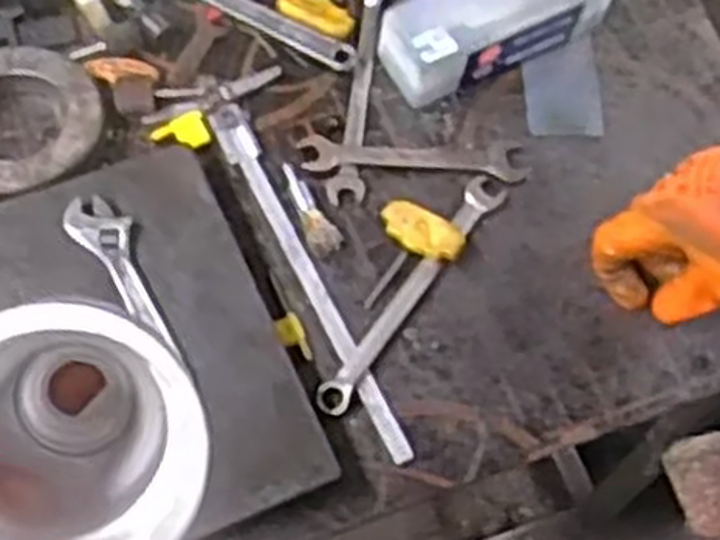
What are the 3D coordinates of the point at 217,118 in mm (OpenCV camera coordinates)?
(-100, -107, 799)

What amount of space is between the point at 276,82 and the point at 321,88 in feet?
0.108

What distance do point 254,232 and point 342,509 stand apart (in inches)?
7.70

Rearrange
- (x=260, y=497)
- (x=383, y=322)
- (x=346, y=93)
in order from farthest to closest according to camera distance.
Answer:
(x=346, y=93) → (x=383, y=322) → (x=260, y=497)

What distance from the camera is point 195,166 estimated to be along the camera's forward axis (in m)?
0.771

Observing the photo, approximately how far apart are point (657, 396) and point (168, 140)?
370 mm

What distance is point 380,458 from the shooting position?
2.311 ft

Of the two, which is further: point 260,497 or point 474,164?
point 474,164

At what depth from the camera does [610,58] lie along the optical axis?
86.5cm

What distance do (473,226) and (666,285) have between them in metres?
0.134

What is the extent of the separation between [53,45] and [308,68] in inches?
7.26

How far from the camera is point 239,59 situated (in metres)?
0.834

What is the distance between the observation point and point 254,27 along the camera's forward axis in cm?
84.3

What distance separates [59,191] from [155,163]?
6.7cm

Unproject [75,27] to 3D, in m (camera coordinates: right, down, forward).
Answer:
(-0.209, -0.178, 0.830)

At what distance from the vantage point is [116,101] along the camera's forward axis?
2.586 ft

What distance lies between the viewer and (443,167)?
798 mm

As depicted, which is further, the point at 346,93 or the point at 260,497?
the point at 346,93

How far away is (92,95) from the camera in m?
0.787

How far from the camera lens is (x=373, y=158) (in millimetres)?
798

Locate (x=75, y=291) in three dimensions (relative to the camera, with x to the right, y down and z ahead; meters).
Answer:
(-0.174, 0.013, 0.694)

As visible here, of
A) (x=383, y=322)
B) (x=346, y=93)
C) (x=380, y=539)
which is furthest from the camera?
(x=380, y=539)

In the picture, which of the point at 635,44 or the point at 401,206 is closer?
the point at 401,206
